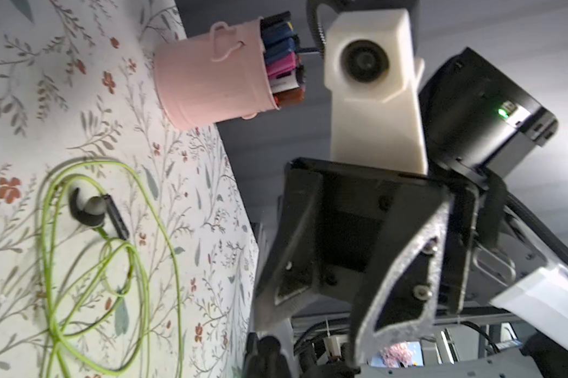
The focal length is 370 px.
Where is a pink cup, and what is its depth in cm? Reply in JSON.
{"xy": [211, 72], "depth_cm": 36.2}
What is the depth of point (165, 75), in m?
0.375
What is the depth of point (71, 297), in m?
0.223
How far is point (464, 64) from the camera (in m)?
0.231
